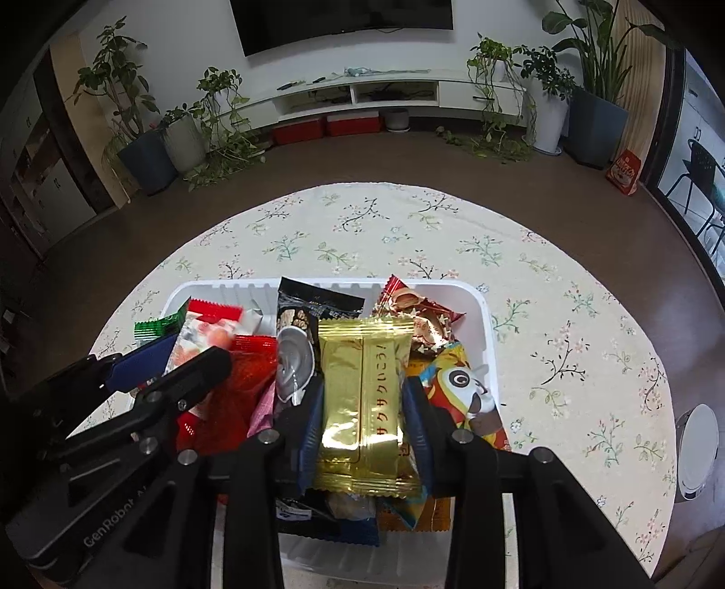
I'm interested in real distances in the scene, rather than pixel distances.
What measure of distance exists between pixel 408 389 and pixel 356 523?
85 mm

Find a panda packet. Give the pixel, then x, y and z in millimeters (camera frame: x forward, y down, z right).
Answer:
(461, 385), at (119, 32, 45)

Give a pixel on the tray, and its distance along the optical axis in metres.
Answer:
(485, 317), 0.161 metres

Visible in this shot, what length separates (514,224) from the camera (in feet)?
0.82

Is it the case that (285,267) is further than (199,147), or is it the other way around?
(199,147)

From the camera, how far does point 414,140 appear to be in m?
1.39

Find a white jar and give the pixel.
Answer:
(696, 453)

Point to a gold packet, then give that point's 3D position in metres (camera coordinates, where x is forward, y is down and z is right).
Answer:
(362,385), at (0.111, 0.029, 0.000)

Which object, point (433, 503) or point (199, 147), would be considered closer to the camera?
point (433, 503)

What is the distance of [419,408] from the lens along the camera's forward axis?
0.300 feet

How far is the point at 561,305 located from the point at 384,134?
1.73 m

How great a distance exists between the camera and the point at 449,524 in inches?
4.58

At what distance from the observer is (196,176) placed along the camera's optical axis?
4.873ft

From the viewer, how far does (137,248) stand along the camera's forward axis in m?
1.23

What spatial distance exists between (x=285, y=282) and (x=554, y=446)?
0.20 m

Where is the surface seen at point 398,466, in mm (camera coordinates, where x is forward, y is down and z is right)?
(93, 57, 13)

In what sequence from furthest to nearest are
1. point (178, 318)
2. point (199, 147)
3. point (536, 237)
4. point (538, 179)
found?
1. point (199, 147)
2. point (538, 179)
3. point (536, 237)
4. point (178, 318)

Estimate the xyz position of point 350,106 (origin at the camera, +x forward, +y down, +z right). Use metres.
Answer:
(1.289, -1.210, -0.077)

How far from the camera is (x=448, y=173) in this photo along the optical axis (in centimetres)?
113.8

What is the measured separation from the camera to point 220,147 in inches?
54.34

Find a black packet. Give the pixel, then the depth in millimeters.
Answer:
(313, 308), 144 millimeters

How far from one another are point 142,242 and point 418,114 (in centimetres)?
194.0
